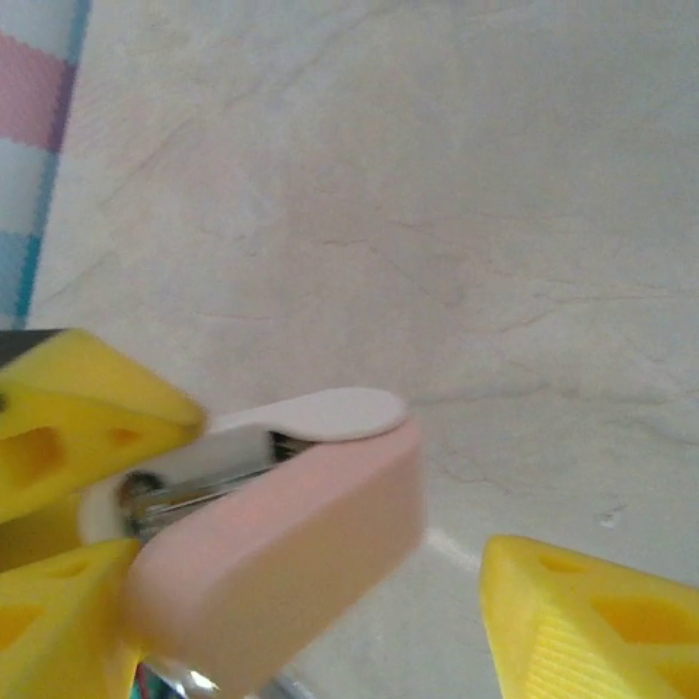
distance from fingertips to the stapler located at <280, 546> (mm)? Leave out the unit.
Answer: 9
